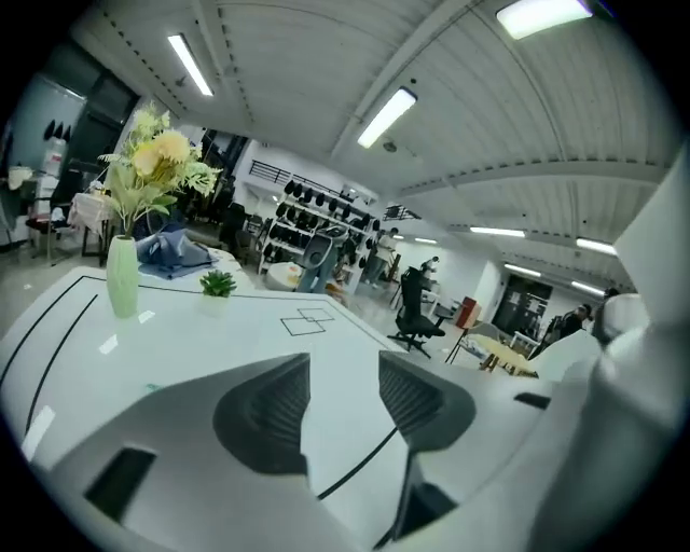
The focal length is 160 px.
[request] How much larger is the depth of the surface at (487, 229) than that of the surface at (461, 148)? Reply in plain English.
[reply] The additional distance from the camera to the surface at (487, 229), beyond the surface at (461, 148), is 1.07 metres.
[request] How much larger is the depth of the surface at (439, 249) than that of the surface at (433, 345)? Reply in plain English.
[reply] The additional distance from the camera to the surface at (439, 249), beyond the surface at (433, 345), is 2.36 metres.
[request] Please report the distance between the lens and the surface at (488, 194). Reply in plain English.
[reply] The camera's distance to the surface at (488, 194) comes out to 2.09 metres.
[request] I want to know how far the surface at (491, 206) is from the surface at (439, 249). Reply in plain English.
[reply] The surface at (491, 206) and the surface at (439, 249) sit about 2.33 metres from each other.
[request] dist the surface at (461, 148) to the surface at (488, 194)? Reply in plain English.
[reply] The straight-line distance between the surface at (461, 148) and the surface at (488, 194) is 1.11 metres.
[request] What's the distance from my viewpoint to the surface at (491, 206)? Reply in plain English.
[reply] The camera's distance to the surface at (491, 206) comes out to 2.35 metres.
